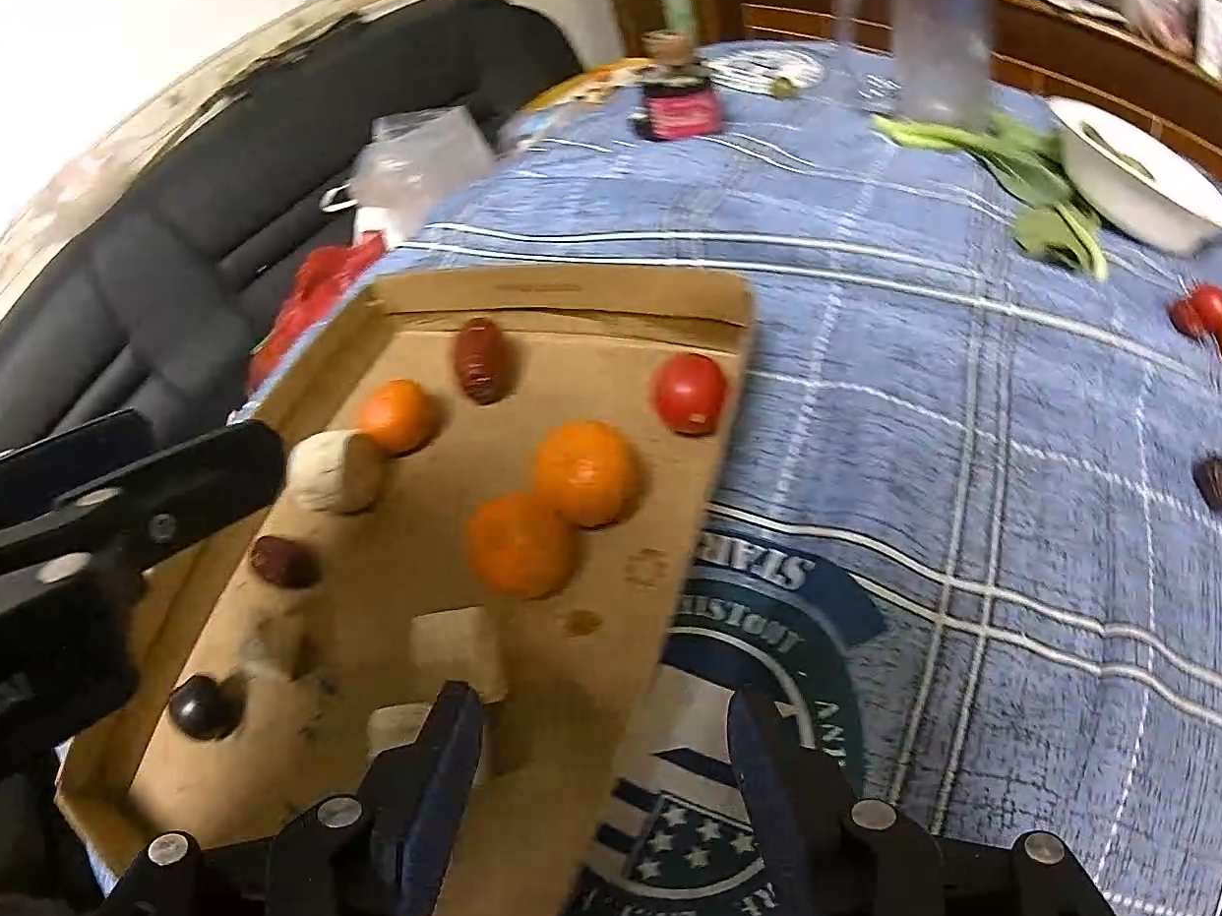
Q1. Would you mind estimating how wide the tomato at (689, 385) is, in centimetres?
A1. 3 centimetres

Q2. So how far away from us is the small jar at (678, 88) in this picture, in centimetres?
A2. 34 centimetres

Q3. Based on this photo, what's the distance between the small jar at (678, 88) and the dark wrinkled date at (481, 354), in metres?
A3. 0.27 metres

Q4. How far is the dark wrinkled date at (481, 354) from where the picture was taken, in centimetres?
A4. 25 centimetres

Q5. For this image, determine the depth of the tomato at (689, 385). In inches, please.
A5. 8 inches

